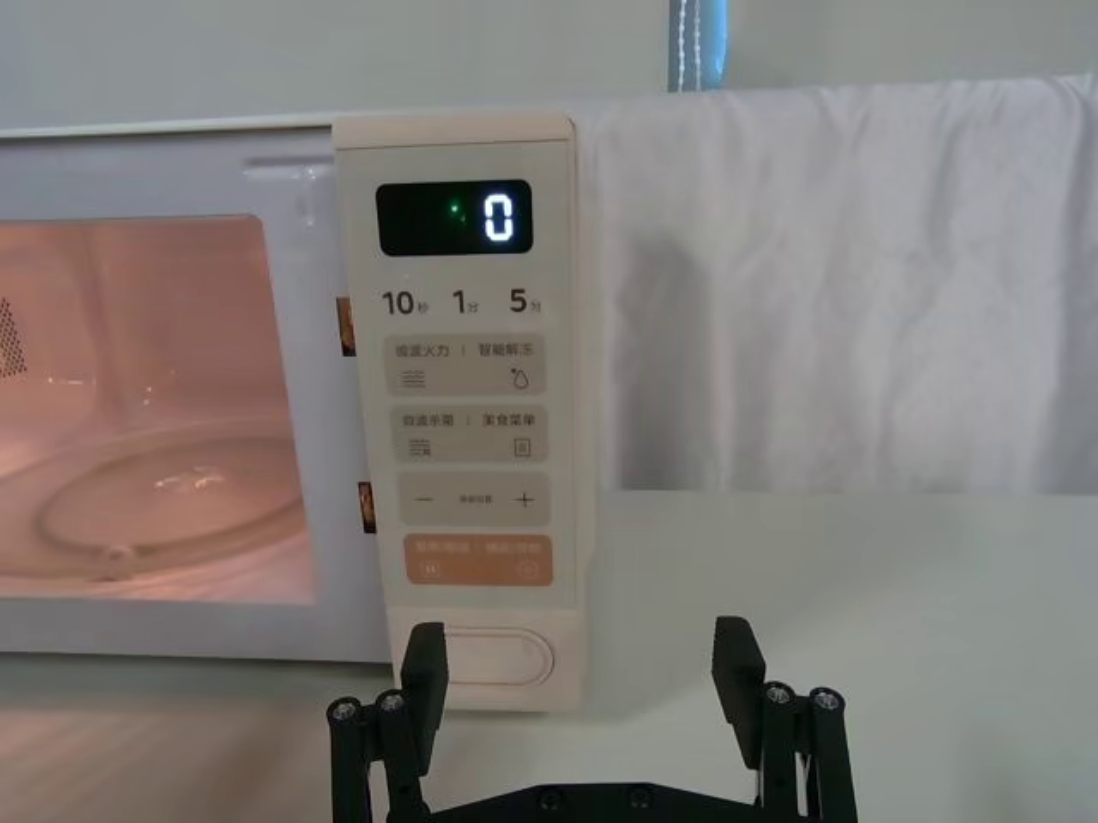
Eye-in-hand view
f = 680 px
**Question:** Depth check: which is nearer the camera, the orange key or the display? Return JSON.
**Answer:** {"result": "display"}

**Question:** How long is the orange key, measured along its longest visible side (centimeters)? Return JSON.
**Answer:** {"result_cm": 5.9}

